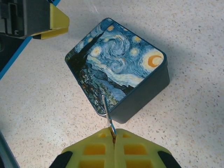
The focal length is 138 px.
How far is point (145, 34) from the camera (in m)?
0.319
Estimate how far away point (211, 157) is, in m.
0.181
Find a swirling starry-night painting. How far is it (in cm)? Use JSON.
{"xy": [115, 59], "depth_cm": 22.4}
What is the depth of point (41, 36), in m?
0.286
